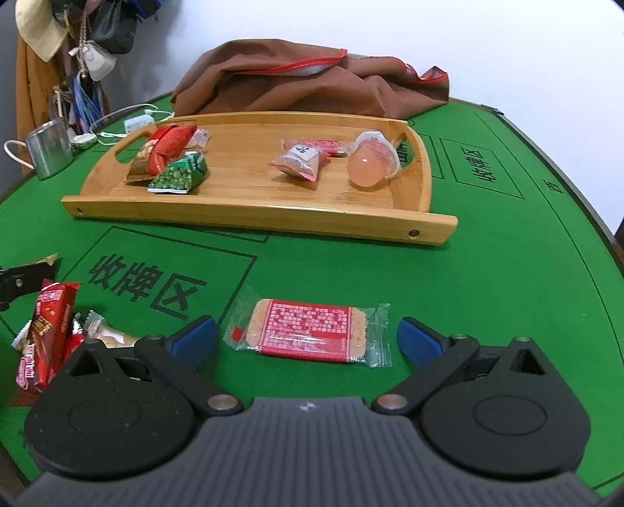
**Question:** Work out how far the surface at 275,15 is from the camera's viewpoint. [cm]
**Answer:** 65.4 cm

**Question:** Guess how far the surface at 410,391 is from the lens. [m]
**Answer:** 0.061 m

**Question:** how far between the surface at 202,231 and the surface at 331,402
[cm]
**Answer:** 19.6 cm

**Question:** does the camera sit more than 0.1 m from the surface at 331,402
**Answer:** no

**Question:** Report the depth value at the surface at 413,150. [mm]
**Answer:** 260 mm

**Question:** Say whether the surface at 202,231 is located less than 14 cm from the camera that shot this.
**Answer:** no

